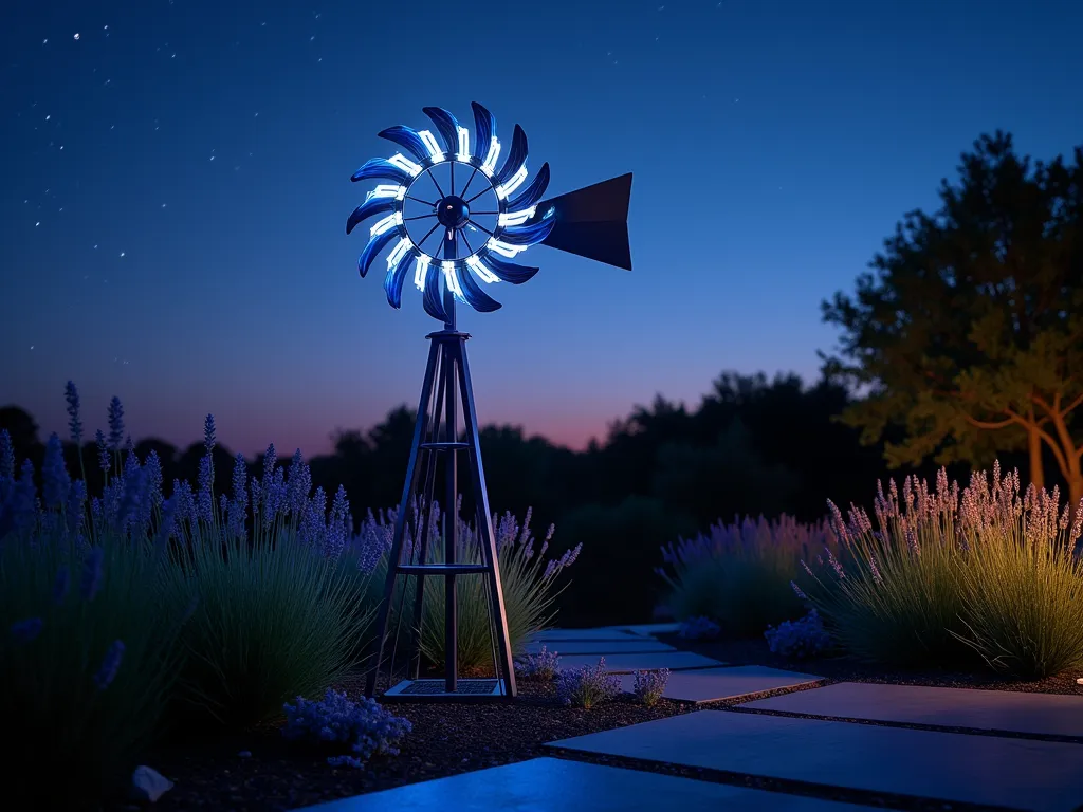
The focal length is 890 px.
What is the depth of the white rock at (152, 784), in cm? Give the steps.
Endpoints: (135, 768), (168, 792)
Real size ≈ 10.5 cm
Size in pixels = √((168 - 135)² + (792 - 768)²) = 41 px
Distance = focal length · real size / size in pixels = 890 · 10.5 / 41 = 227.9 cm
